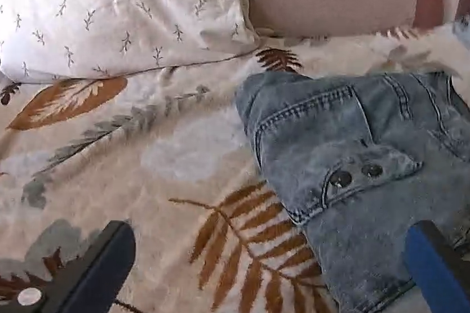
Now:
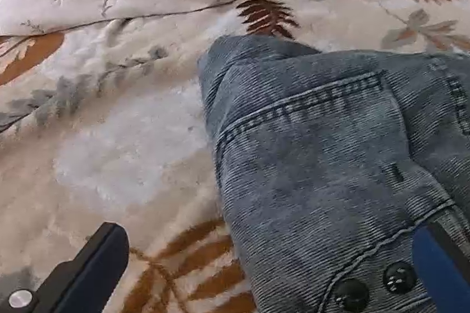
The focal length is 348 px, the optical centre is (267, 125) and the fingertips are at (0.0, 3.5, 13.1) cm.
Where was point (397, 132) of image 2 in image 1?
[362, 121]
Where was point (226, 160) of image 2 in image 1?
[262, 140]
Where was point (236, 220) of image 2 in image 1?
[271, 175]
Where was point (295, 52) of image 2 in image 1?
[299, 79]
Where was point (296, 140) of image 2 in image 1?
[303, 127]
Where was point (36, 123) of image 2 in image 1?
[124, 134]
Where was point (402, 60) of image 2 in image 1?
[365, 78]
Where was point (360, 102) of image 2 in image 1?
[339, 104]
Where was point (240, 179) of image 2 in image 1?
[272, 150]
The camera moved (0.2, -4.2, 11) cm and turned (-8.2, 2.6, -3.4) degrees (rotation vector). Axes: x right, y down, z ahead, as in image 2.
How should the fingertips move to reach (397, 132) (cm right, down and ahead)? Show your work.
Same point in image 1: (362, 121)
Lens distortion: small
Without the rotation = (362, 121) rotated by (8.2, -2.6, 3.4) degrees = (348, 76)
Disparity in y = 76 - 132 = -56 px
Pixels from centre = 76 - 125 = -49 px
Depth = (focal length · move down - pixels from centre · move ahead) / disparity = (348 · (-4.2) - (-49) · 11) / (-56) = (-1461.6 - (-539)) / (-56) = -922.6 / (-56) = 16.5 cm
Right of the camera ≈ 6.4 cm
Down from the camera ≈ 0.4 cm
Offset = (right, down, depth) - fingertips = (6.4, 0.4, 16.5) - (0.0, 3.5, 13.1) = (6.4, -3.1, 3.4) cm
Between the fingers? no
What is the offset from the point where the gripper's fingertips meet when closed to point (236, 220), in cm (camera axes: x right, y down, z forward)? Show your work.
Same point in image 1: (271, 175)
Lens distortion: small
Without the rotation = (271, 175) rotated by (8.2, -2.6, 3.4) degrees = (254, 125)
Disparity in y = 125 - 220 = -95 px
Pixels from centre = 125 - 125 = 0 px
Depth = (focal length · move down - pixels from centre · move ahead) / disparity = (348 · (-4.2) - 0 · 11) / (-95) = (-1461.6 - 0) / (-95) = -1461.6 / (-95) = 15.4 cm
Right of the camera ≈ -1.4 cm
Down from the camera ≈ 4.4 cm
Offset = (right, down, depth) - fingertips = (-1.4, 4.4, 15.4) - (0.0, 3.5, 13.1) = (-1.4, 0.9, 2.3) cm
Between the fingers? no
